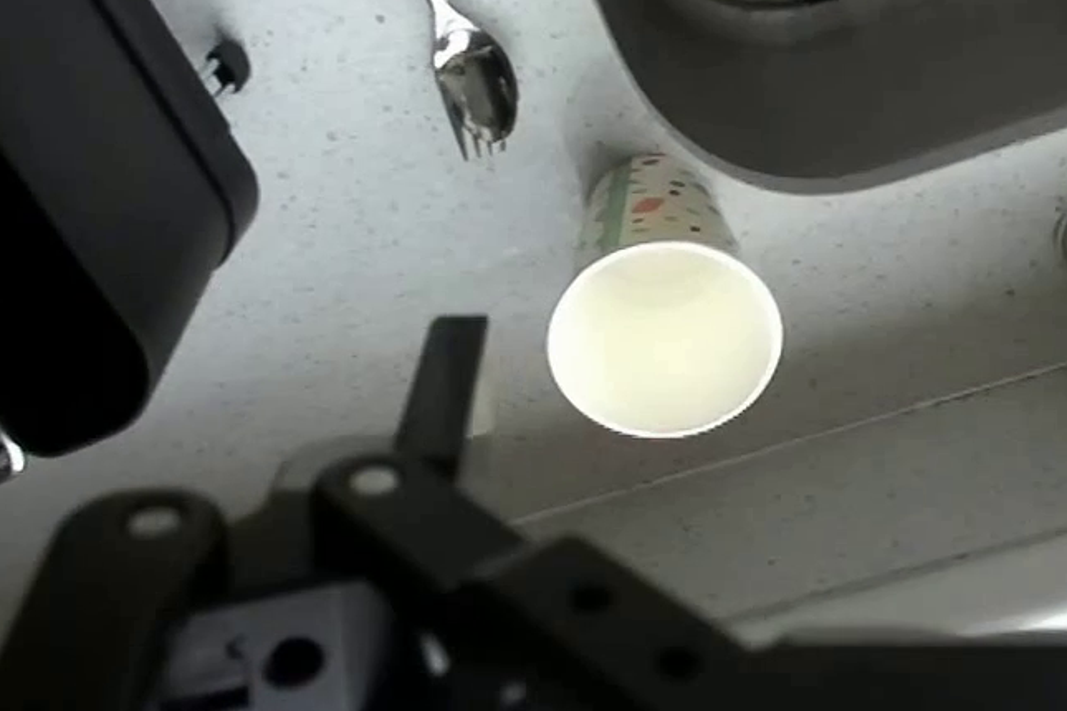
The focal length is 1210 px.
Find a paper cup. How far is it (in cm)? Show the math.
Pixel: (664, 321)
Opposite edges: (550, 367), (736, 255)
Size in pixels = sqrt((736 - 550)^2 + (367 - 255)^2) = 217 px
Actual size ≈ 8.3 cm
Depth = focal length * actual size / size in pixels = 1210 * 8.3 / 217 = 46.3 cm
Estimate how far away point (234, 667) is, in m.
0.110
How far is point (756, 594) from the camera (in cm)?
54.3
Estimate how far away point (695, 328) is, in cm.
47.5
